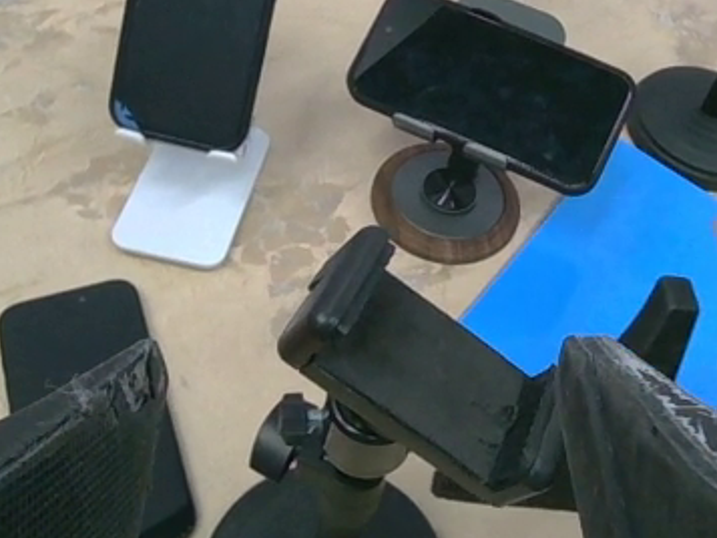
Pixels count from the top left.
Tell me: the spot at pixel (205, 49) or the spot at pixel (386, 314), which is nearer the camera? spot at pixel (386, 314)
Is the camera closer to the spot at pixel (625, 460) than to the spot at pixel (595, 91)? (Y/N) Y.
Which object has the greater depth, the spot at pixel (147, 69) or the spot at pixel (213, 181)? spot at pixel (213, 181)
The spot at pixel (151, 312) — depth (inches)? 18.9
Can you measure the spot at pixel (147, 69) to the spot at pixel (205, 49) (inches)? 1.3
